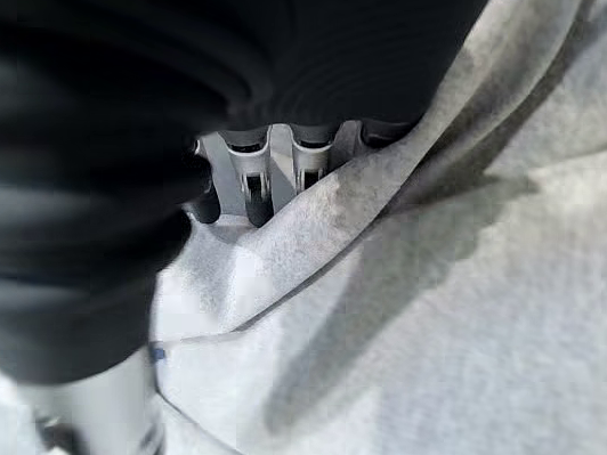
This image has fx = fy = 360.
the surface at (x=168, y=241) z-depth: 2.7 in
measured depth of the surface at (x=421, y=132): 3.8 in
camera-to-surface at (x=281, y=63) distance: 2.8 in
